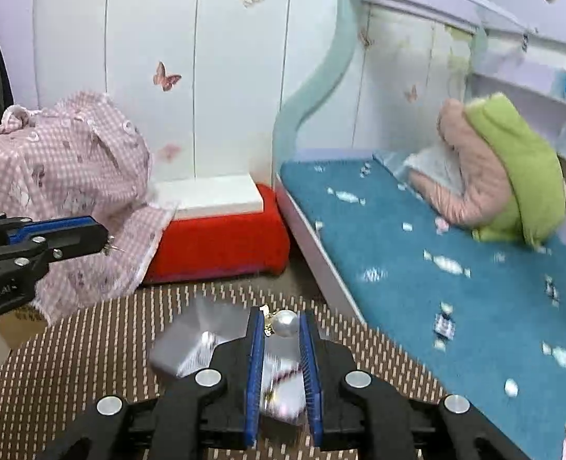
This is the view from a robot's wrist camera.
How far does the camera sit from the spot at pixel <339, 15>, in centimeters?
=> Roughly 123.3 centimeters.
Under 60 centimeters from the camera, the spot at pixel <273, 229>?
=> No.
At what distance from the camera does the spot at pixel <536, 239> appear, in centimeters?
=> Roughly 99.3 centimeters.
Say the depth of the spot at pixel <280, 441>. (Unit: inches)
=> Roughly 9.3 inches.
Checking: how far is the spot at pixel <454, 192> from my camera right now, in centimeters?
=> Roughly 117.2 centimeters.
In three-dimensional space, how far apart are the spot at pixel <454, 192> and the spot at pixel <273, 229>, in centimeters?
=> Roughly 77.4 centimeters.
